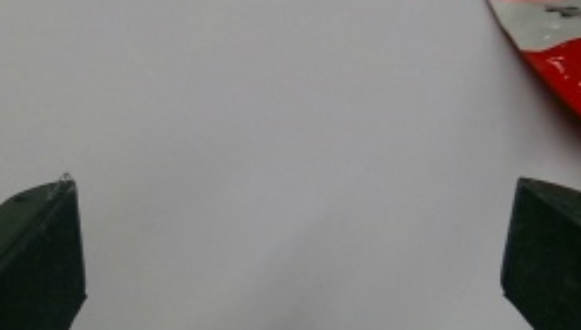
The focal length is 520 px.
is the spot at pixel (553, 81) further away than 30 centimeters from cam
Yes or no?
No
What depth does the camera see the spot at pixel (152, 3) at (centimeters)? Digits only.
28.9
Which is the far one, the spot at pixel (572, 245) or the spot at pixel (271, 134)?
spot at pixel (271, 134)
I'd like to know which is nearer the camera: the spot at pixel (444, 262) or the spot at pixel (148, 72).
spot at pixel (444, 262)
